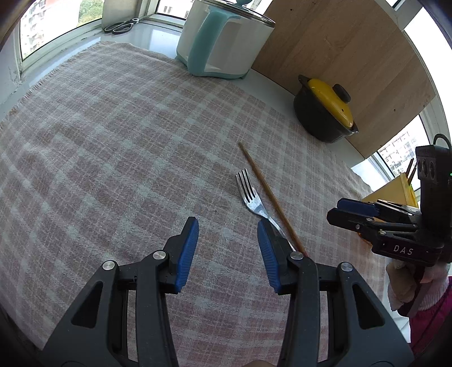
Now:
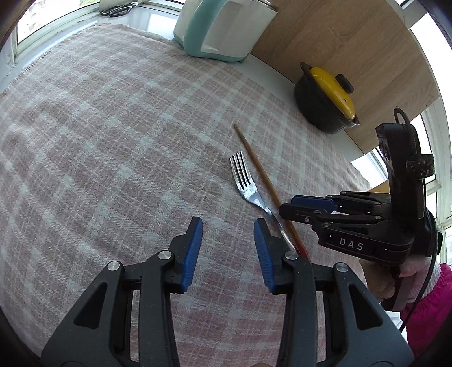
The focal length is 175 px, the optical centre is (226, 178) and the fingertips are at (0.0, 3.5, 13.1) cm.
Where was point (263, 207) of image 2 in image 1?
[267, 217]
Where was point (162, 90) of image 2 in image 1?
[170, 112]
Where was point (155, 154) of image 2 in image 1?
[170, 174]
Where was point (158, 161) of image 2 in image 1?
[172, 180]
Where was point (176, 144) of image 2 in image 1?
[188, 164]
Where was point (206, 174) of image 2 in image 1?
[215, 191]
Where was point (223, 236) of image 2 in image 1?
[232, 244]
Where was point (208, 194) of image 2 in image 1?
[218, 208]
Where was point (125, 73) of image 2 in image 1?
[135, 95]
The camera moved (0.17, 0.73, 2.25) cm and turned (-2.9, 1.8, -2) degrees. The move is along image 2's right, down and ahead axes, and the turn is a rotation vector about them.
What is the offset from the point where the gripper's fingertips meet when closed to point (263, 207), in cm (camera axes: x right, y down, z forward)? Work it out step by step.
Match in image 1: (267, 217)
Lens distortion: small
Without the rotation = (267, 217) rotated by (2.9, -1.8, 2) degrees = (260, 209)
Parallax in x = 260 - 263 = -3 px, too small to triangulate
Depth by eye ≈ 18.6 cm
Right of the camera = (x - centre x) * depth / focal length = (263 - 226) * 18.6 / 175 = 3.9 cm
Down from the camera = (y - centre y) * depth / focal length = (207 - 178) * 18.6 / 175 = 3.1 cm
Offset = (right, down, depth) - fingertips = (3.9, 3.1, 18.6) - (0.0, 3.5, 13.1) = (3.9, -0.4, 5.5) cm
Would the fingertips close on that exact spot? no
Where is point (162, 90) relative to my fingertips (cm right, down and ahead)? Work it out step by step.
Match in image 1: (170, 112)
Lens distortion: too large to triangulate
Depth by eye ≈ 19.2 cm
Right of the camera ≈ -8.2 cm
Down from the camera ≈ -11.3 cm
Offset = (right, down, depth) - fingertips = (-8.2, -11.3, 19.2) - (0.0, 3.5, 13.1) = (-8.2, -14.8, 6.1) cm
Would the fingertips close on that exact spot? no
